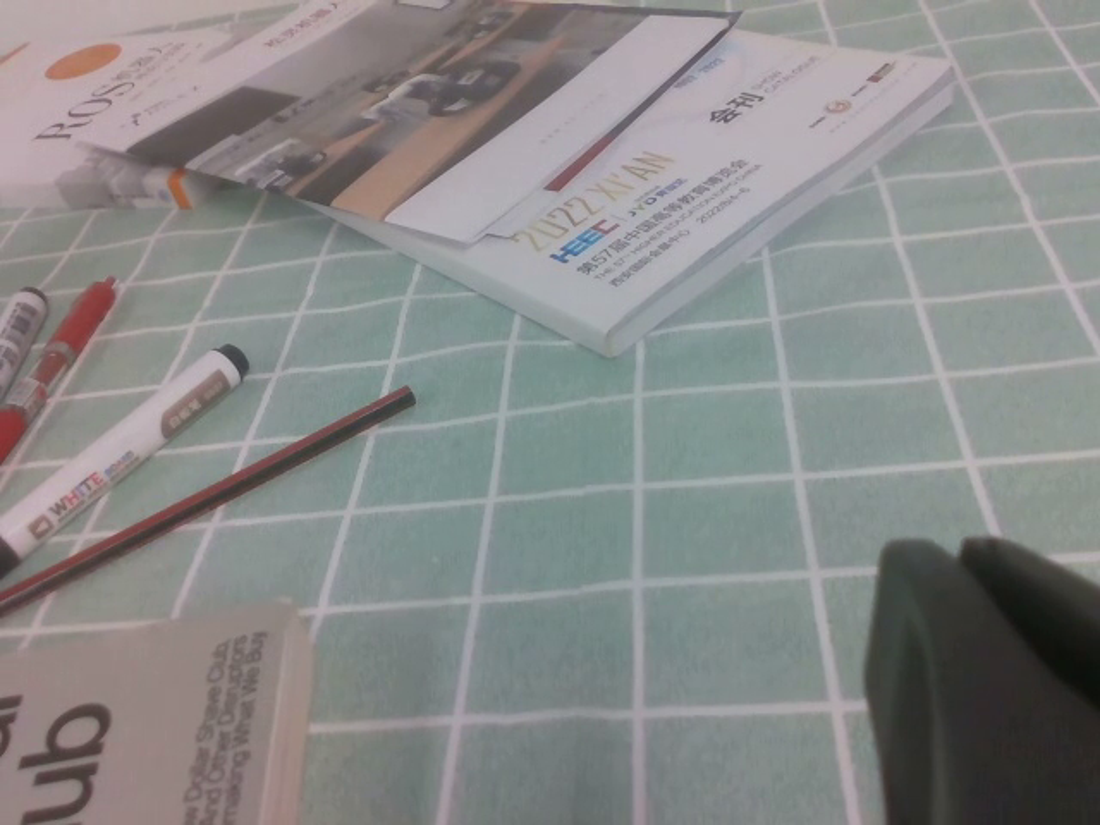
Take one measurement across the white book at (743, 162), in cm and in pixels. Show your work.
True size ≈ 23.4 cm
Endpoints: (464, 283), (950, 73)
Apparent size = sqrt((950 - 464)^2 + (283 - 73)^2) = 529 px
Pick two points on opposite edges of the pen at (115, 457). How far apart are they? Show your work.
True size ≈ 1.7 cm
Endpoints: (99, 438), (128, 473)
Apparent size = sqrt((128 - 99)^2 + (473 - 438)^2) = 45 px
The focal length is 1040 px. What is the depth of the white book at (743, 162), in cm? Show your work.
Depth = focal length * true size / apparent size = 1040 * 23.4 / 529 = 46.0 cm
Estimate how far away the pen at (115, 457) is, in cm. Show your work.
Depth = focal length * true size / apparent size = 1040 * 1.7 / 45 = 39.3 cm
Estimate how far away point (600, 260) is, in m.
0.40
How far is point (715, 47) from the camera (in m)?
0.53
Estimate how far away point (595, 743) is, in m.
0.26
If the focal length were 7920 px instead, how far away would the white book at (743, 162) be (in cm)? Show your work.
Depth = focal length * true size / apparent size = 7920 * 23.4 / 529 = 350.3 cm
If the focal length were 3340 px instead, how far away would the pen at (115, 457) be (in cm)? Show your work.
Depth = focal length * true size / apparent size = 3340 * 1.7 / 45 = 126.2 cm
